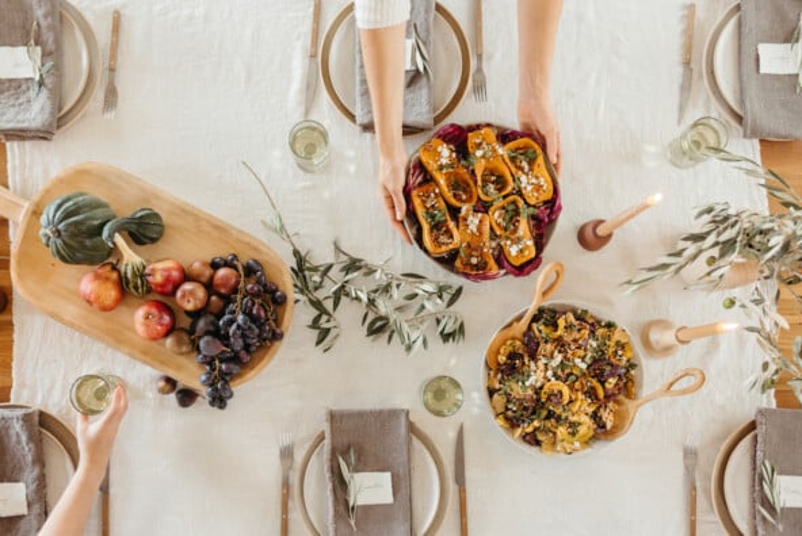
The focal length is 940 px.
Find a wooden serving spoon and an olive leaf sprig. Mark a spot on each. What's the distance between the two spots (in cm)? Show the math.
Wooden serving spoon: at (529, 314), depth ≈ 158.8 cm
Olive leaf sprig: at (373, 293), depth ≈ 166.5 cm
Offset across the image ≈ 26.8 cm
Depth offset = 166.5 - 158.8 = 7.7 cm
Straight-line distance = √(offset across the image² + depth offset²) = √(26.8² + 7.7²) = 27.9 cm
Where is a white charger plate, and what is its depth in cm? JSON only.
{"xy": [724, 68], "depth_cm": 176.5}
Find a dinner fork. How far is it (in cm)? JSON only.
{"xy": [111, 71], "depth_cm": 173.3}
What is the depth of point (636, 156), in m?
1.770
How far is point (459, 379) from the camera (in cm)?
171.0
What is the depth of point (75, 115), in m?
1.702
